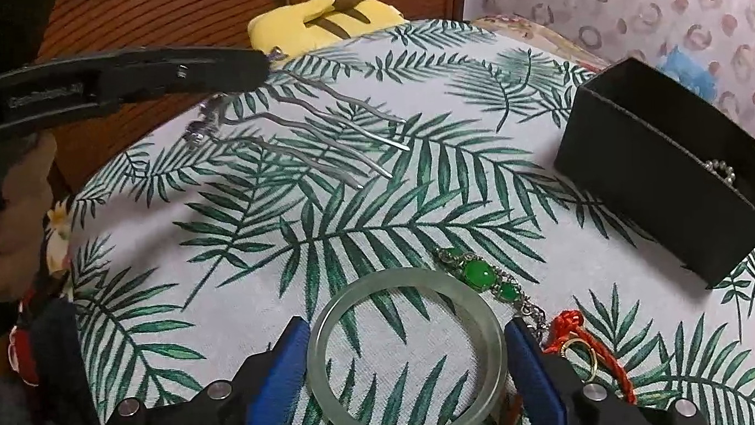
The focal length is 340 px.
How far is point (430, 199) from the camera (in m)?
0.171
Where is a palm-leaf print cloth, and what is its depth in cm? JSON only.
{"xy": [199, 252], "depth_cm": 14.9}
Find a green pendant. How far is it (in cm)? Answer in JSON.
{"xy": [480, 275], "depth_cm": 14.0}
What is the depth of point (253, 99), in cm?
24.6
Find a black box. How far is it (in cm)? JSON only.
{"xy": [638, 141], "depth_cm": 13.3}
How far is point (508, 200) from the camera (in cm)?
17.1
